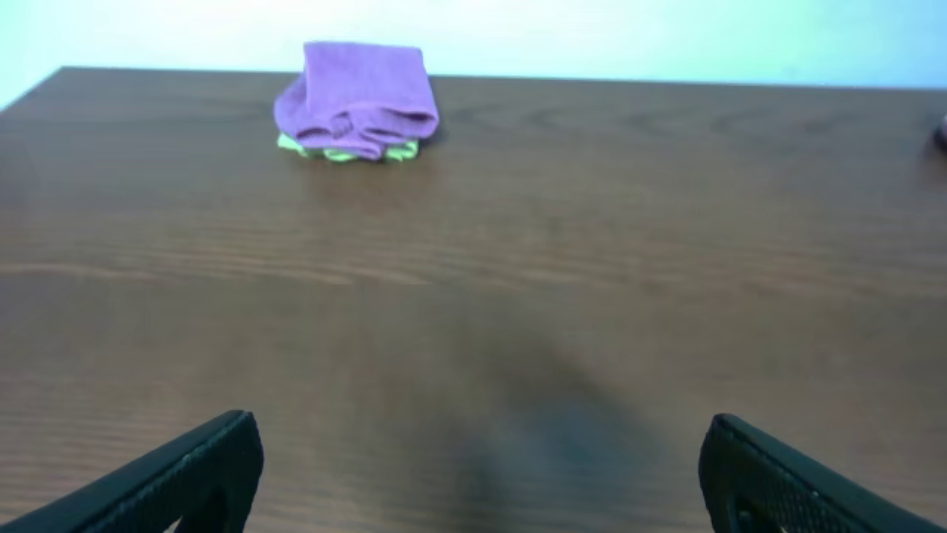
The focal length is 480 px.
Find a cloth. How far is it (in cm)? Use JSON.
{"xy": [357, 105], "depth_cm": 44.5}
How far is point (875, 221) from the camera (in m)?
0.428
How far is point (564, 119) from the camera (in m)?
0.537
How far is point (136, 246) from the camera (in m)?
0.394
